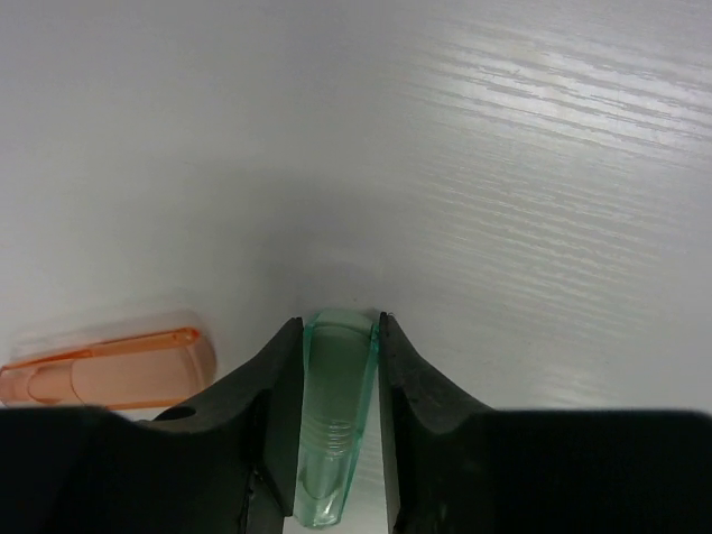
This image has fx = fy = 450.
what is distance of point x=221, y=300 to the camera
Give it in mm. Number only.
157
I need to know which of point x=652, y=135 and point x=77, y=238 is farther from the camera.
point x=77, y=238
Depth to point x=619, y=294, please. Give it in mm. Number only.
141
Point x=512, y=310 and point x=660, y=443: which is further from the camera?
point x=512, y=310
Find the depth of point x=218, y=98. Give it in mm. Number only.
142
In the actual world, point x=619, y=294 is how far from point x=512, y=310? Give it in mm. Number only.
34
